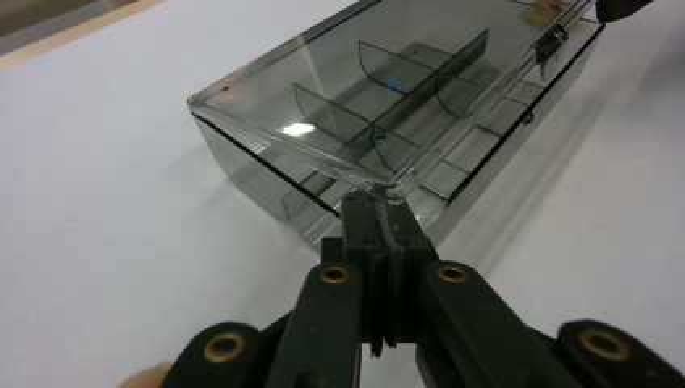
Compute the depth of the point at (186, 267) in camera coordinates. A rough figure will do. 16 centimetres
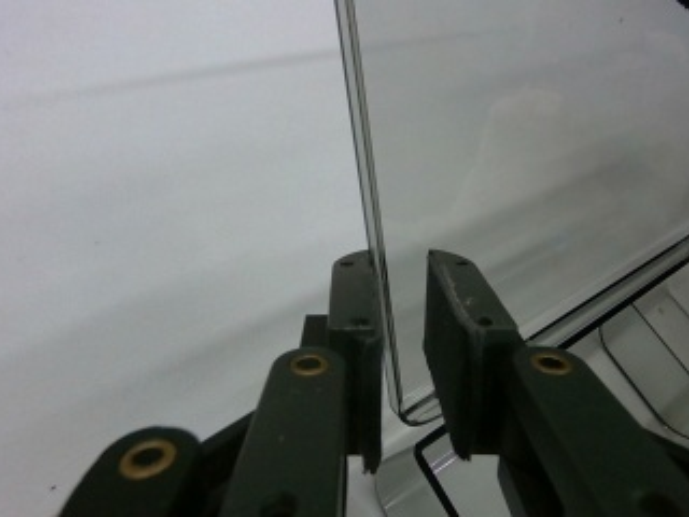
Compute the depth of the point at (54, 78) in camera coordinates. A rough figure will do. 20 centimetres
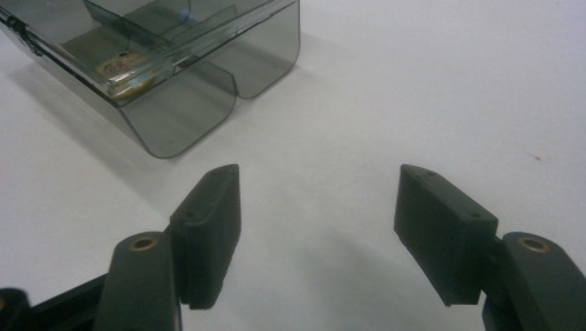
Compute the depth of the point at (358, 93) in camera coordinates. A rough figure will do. 19 centimetres
